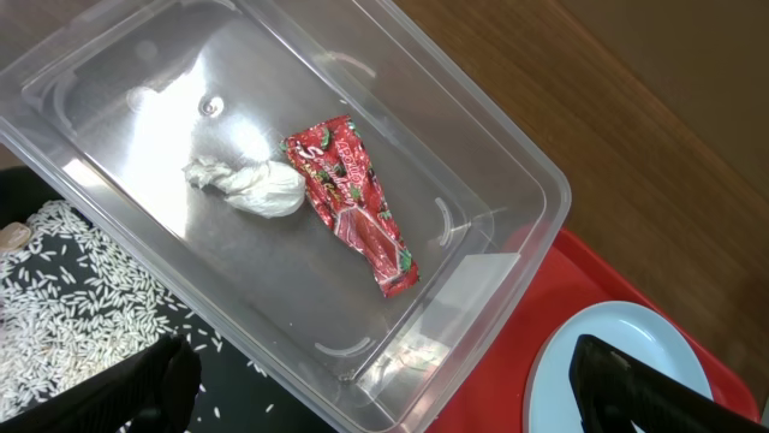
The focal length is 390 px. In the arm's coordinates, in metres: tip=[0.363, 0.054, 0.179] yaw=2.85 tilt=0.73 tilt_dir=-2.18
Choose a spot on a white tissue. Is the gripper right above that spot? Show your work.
White tissue: pixel (262, 188)
Going straight down, the gripper lands at: (309, 325)
Gap right in the image ≈ -0.038 m
Gap up in the image ≈ 0.085 m
Image right, in the arm's axes = (cos(yaw), sin(yaw)) = (cos(2.85), sin(2.85)) = (-0.958, 0.287)
Image up, in the arm's axes = (-sin(yaw), cos(yaw)) = (-0.287, -0.958)
Move = gap right * image right + gap up * image up = -0.038 * (-0.958, 0.287) + 0.085 * (-0.287, -0.958) = (0.012, -0.092) m
Goal = tip + move = (0.363, 0.054) + (0.012, -0.092) = (0.375, -0.038) m
Distance to move = sqrt(0.012^2 + (-0.092)^2) = 0.093 m
Lined up (within 0.02 m)? 0.093 >= 0.02, so no
